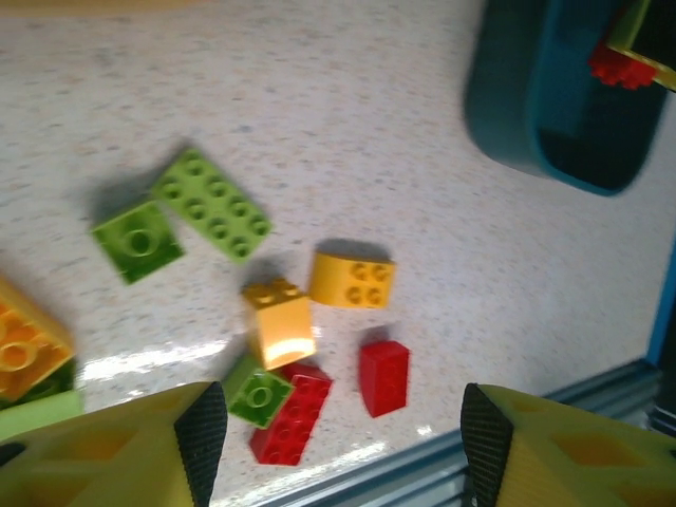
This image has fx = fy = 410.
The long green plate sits 0.218 m from the camera.
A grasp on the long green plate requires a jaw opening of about 0.031 m.
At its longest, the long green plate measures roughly 0.063 m.
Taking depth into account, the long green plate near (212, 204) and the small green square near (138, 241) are 0.042 m apart.
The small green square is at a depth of 0.195 m.
